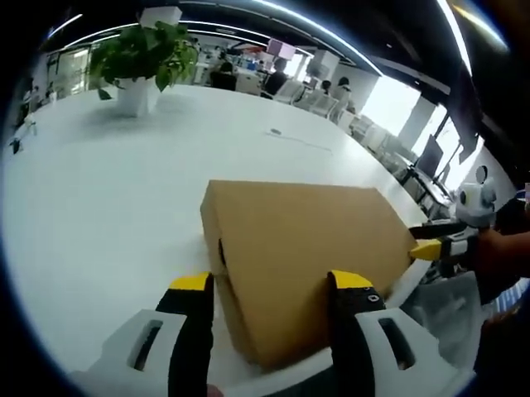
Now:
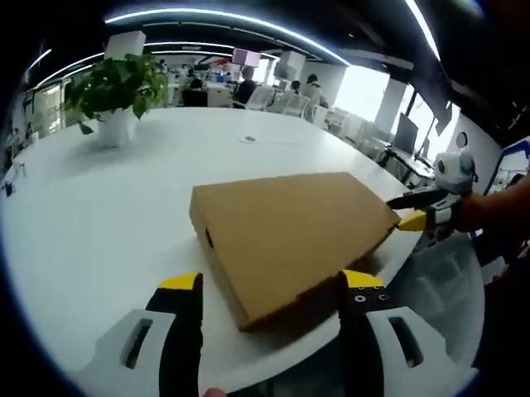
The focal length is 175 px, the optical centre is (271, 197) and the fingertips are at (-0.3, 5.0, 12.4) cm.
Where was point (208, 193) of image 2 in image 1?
[224, 190]
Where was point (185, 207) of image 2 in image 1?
[197, 201]
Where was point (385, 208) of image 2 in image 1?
[406, 234]
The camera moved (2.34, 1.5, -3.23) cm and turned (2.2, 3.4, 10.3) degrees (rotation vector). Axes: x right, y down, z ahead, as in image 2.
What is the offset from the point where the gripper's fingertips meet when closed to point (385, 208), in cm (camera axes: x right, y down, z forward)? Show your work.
Same point in image 1: (406, 234)
Lens distortion: too large to triangulate
Depth ≈ 25.7 cm
Right of the camera ≈ 19.8 cm
Down from the camera ≈ 1.9 cm
From the fingertips = (right, down, depth) − fingertips = (19.8, 1.9, 25.7) − (-0.3, 5.0, 12.4) = (20.1, -3.1, 13.3) cm
Would closing now pinch that exact spot? no
